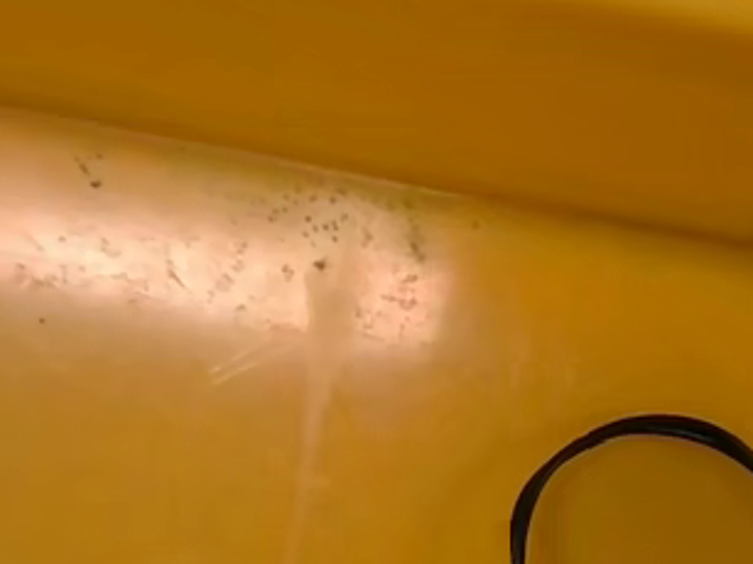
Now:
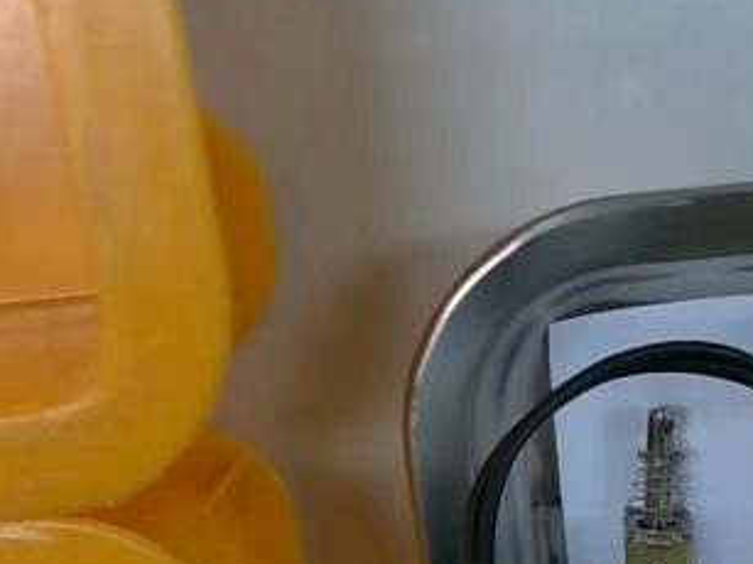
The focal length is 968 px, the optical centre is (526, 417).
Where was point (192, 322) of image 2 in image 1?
out of view
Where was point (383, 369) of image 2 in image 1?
out of view
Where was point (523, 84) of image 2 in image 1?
out of view
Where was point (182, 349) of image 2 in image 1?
out of view
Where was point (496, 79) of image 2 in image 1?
out of view
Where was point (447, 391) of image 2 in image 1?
out of view
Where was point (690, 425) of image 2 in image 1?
out of view
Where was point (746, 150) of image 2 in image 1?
out of view
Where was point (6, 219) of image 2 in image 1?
out of view
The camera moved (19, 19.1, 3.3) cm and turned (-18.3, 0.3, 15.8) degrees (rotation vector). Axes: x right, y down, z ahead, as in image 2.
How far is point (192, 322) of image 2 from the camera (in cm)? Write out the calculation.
Match in image 1: out of view, so can't triangulate
Estimated depth ≈ 11.9 cm
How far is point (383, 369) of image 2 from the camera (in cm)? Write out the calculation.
Match in image 1: out of view, so can't triangulate
Estimated depth ≈ 18.9 cm
